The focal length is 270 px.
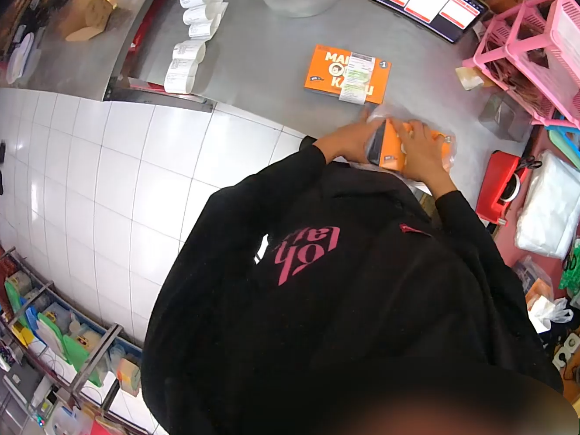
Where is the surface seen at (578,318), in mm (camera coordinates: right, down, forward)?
(1225, 421, 577)

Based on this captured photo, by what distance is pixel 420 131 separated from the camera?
495 mm

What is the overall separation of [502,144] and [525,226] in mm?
254

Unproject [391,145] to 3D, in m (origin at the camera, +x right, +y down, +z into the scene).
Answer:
(0.208, -0.156, 0.526)

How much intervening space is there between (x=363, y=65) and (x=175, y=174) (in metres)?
1.301

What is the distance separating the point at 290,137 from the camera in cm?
139.9

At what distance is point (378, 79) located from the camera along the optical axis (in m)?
0.520

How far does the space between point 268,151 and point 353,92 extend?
36.75 inches

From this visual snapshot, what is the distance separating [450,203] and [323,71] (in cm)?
38.3

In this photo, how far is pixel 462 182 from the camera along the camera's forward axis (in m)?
0.604

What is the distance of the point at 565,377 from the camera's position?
511 mm

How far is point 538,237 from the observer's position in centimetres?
55.2

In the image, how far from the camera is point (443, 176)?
45.0cm

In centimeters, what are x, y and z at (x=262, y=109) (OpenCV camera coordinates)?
(-7.4, -25.8, 60.8)

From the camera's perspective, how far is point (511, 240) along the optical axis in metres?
0.598

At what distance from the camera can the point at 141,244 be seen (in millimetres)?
1714

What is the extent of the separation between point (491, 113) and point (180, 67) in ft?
2.641

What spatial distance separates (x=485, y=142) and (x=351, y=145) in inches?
16.91
